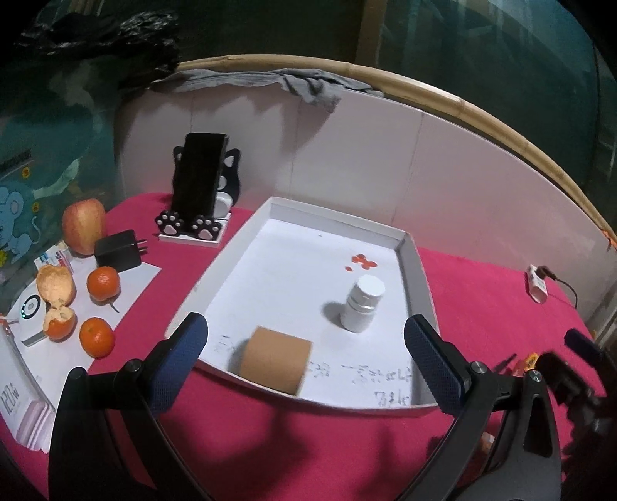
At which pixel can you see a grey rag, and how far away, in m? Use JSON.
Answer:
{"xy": [305, 83], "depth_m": 0.300}

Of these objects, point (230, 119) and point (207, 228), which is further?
point (230, 119)

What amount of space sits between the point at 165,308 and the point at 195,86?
1.158ft

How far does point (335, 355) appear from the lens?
0.223 meters

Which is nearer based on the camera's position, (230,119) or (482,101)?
(230,119)

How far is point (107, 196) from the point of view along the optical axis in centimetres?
34.3

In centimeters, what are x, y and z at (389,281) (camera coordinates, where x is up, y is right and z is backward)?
(-4.3, 12.4, -33.3)

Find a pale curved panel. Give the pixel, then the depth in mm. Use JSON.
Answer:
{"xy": [444, 162], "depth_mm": 342}

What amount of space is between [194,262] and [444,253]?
1.511 ft

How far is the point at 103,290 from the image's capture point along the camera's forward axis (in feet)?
0.622

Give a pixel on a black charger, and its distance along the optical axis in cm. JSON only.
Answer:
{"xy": [120, 251], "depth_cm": 23.7}

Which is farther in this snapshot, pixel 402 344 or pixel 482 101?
pixel 482 101

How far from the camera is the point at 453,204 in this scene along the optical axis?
38.0cm

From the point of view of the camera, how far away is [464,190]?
0.362m

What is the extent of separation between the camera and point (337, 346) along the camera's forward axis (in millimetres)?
232

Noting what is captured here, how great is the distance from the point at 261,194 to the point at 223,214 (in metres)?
0.082

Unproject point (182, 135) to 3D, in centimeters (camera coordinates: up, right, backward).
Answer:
(21.6, -22.7, -35.9)

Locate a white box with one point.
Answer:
(12, 389)

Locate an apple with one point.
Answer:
(83, 227)

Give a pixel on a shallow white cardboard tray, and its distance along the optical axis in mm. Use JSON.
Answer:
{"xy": [418, 271], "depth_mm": 310}

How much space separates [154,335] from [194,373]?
0.205ft

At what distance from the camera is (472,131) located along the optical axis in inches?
12.90

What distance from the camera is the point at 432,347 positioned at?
8.1 centimetres
